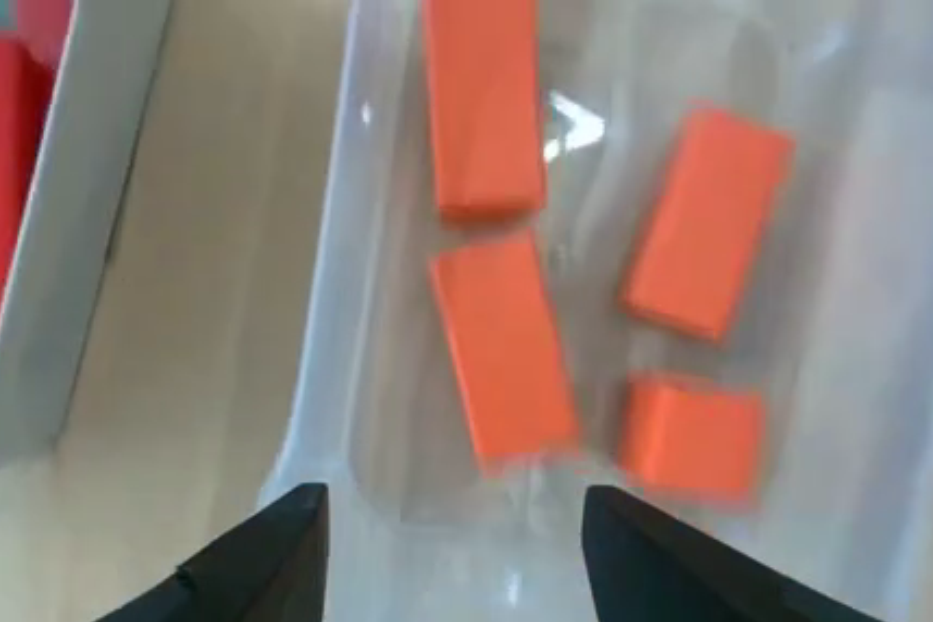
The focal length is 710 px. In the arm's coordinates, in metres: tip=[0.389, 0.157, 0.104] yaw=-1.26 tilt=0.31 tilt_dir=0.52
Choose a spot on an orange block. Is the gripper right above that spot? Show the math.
Orange block: at (731, 164)
Where the gripper would land: (463, 443)
Offset right in the image ≈ 0.074 m
Offset up in the image ≈ 0.080 m
Image right, in the arm's axes = (cos(yaw), sin(yaw)) = (cos(-1.26), sin(-1.26)) = (0.306, -0.952)
Image up, in the arm's axes = (-sin(yaw), cos(yaw)) = (0.952, 0.306)
Move = offset right · image right + offset up · image up = 0.074 · (0.306, -0.952) + 0.080 · (0.952, 0.306) = (0.099, -0.046) m
New position = tip + move = (0.389, 0.157) + (0.099, -0.046) = (0.488, 0.111) m
Distance to move = √(0.099² + (-0.046)²) = 0.109 m
Lined up (within 0.02 m)? 0.109 ≥ 0.02, so no
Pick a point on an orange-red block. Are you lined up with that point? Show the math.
Orange-red block: at (499, 170)
Where the gripper would land: (463, 443)
Offset right in the image ≈ 0.009 m
Offset up in the image ≈ 0.077 m
Image right, in the arm's axes = (cos(yaw), sin(yaw)) = (cos(-1.26), sin(-1.26)) = (0.306, -0.952)
Image up, in the arm's axes = (-sin(yaw), cos(yaw)) = (0.952, 0.306)
Move = offset right · image right + offset up · image up = 0.009 · (0.306, -0.952) + 0.077 · (0.952, 0.306) = (0.076, 0.015) m
New position = tip + move = (0.389, 0.157) + (0.076, 0.015) = (0.465, 0.172) m
Distance to move = √(0.076² + 0.015²) = 0.077 m
Lined up (within 0.02 m)? 0.077 ≥ 0.02, so no
